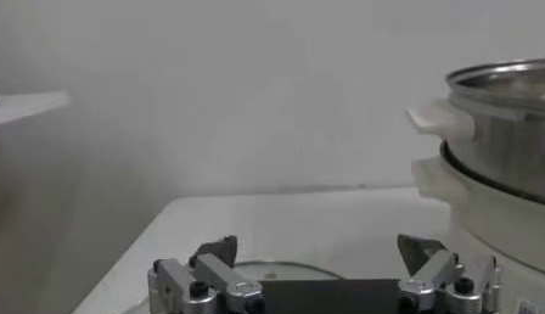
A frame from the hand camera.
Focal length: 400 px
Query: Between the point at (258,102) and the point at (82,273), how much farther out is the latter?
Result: ~14.7 cm
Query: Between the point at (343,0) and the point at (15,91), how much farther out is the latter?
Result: ~10.5 cm
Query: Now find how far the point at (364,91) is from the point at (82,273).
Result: ~65.0 cm
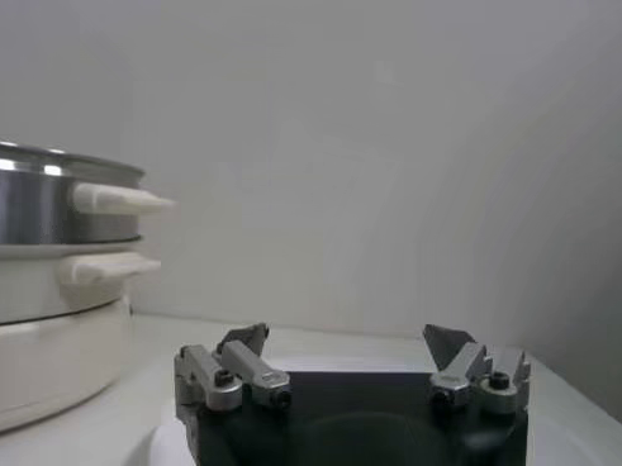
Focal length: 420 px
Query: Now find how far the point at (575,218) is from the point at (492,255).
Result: ~14.9 cm
